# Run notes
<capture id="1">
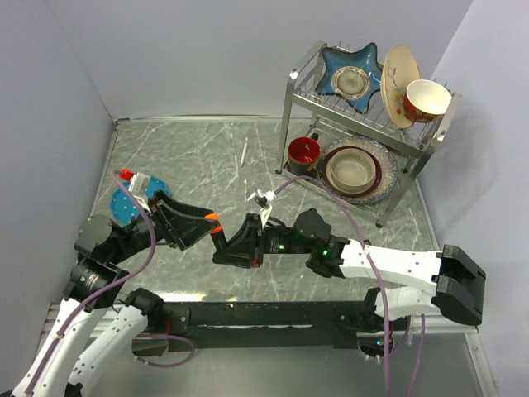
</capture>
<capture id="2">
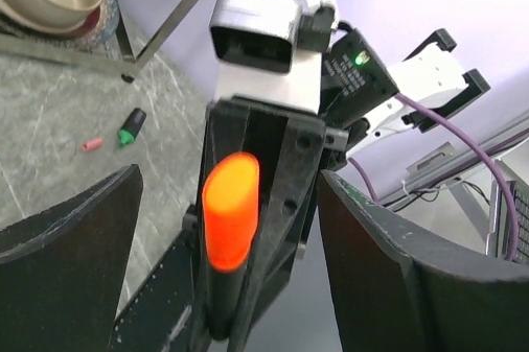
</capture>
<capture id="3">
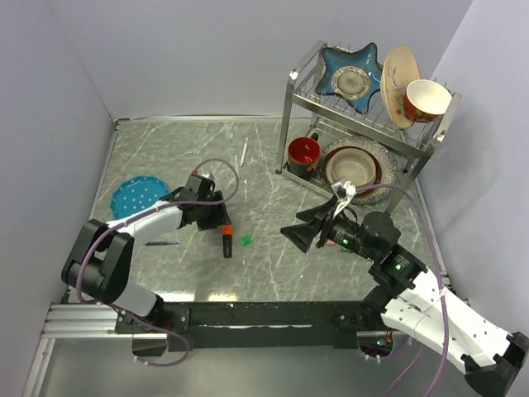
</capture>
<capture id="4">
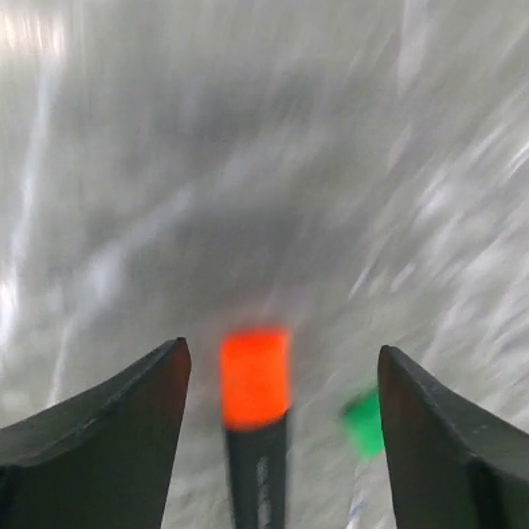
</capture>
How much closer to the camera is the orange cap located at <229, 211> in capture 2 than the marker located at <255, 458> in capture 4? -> 7.8 cm
